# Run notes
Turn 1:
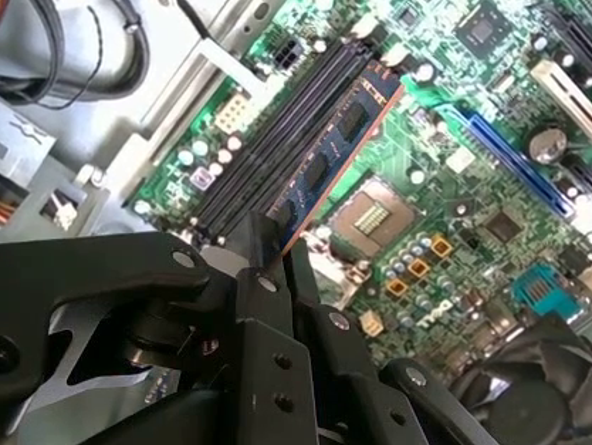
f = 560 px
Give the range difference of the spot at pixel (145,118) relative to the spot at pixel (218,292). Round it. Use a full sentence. Relative to the spot at pixel (218,292), the spot at pixel (145,118) is further back by 20 cm.
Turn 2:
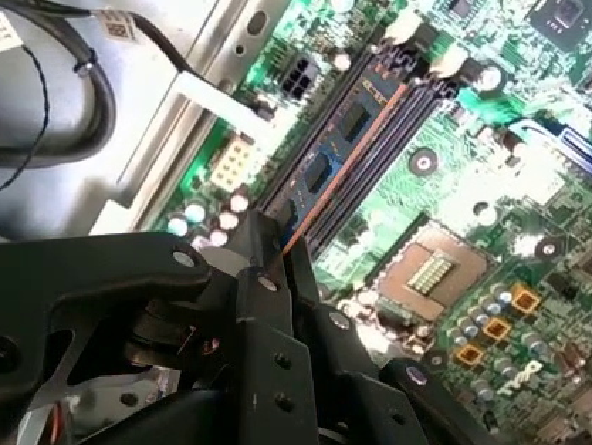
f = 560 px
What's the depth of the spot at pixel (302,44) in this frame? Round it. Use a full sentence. The distance from the camera to the spot at pixel (302,44) comes out to 21 cm.
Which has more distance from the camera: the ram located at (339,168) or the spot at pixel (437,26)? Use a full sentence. Of the spot at pixel (437,26) and the ram located at (339,168), the more remote from the camera is the spot at pixel (437,26).
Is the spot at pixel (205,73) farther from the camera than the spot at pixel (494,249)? No
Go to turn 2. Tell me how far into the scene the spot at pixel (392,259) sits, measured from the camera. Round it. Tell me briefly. The depth of the spot at pixel (392,259) is 25 cm.
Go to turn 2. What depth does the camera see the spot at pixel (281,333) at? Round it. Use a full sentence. From the lens, the spot at pixel (281,333) is about 10 cm away.
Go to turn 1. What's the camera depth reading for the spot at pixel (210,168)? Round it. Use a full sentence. The z-distance from the camera to the spot at pixel (210,168) is 31 cm.
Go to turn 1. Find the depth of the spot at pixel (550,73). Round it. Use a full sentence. From the lens, the spot at pixel (550,73) is about 30 cm away.
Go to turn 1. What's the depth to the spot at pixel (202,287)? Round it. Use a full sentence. Judging by eye, the spot at pixel (202,287) is 11 cm from the camera.
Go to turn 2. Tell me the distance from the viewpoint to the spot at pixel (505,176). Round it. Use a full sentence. The estimated depth of the spot at pixel (505,176) from the camera is 25 cm.
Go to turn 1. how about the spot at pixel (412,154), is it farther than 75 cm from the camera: No
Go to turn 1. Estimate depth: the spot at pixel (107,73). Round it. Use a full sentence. From the lens, the spot at pixel (107,73) is about 31 cm away.
